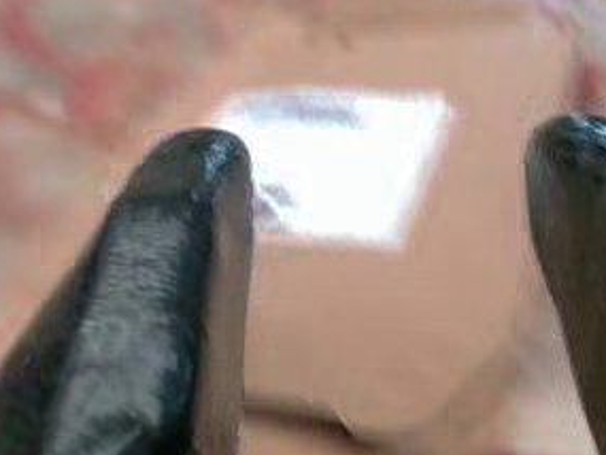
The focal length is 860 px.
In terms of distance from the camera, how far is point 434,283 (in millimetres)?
246

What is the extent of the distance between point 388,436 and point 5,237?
0.174m

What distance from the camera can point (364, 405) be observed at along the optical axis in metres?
0.212

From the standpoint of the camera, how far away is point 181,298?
6.2cm

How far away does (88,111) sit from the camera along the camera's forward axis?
0.390 meters

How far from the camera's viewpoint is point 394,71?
0.368m

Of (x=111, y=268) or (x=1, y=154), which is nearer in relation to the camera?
(x=111, y=268)

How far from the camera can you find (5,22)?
49.7 cm

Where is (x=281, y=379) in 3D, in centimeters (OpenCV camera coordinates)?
(-0.6, 3.9, 22.3)

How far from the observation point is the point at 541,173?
0.096 m

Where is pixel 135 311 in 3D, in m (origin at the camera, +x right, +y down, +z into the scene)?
(-0.012, 0.006, 0.061)

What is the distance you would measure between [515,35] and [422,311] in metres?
0.197

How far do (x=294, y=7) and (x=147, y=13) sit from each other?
0.085 meters

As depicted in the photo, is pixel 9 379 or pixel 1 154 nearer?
pixel 9 379

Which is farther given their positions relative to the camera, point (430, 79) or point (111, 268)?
point (430, 79)

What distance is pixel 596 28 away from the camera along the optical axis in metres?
0.416

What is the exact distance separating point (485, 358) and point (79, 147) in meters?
0.212
